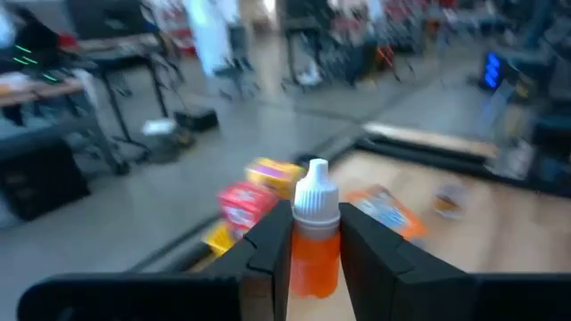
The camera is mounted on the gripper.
Query: Which one is closer up, pixel column 359, row 101 or the white cap near column 313, row 234?
Result: the white cap near column 313, row 234
Query: Relative to the camera, is pixel column 409, row 44 nearer than pixel column 198, row 206? Answer yes or no.
Result: no
Query: Looking from the camera, how much further away is pixel column 180, row 201 than pixel column 252, row 254 (centimetres)? A rough figure will do.
Result: 210 cm
Query: Tell me how far it is between pixel column 252, row 254 and the white cap near column 313, row 234. (in centimetres) A rough figure will do.
Result: 3 cm
Query: how far away is pixel column 97, row 29 from the camera in this shot
(in centimetres) A rough figure will do.
Result: 229 cm
Query: Quick one: depth of pixel column 347, row 38 (centimetres)? A rough figure will do.
Result: 446 cm
